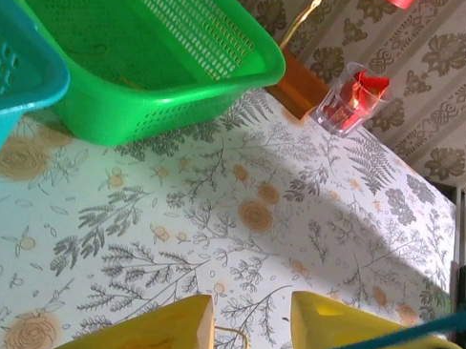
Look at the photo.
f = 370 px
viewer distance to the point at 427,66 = 60.3 centimeters
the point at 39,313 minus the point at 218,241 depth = -10.2 centimeters
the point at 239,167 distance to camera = 42.0 centimeters
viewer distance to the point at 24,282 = 24.8 centimeters
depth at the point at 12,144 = 30.6 centimeters
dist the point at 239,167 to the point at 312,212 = 10.0 centimeters
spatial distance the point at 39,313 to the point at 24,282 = 2.4 centimeters
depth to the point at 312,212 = 43.0 centimeters
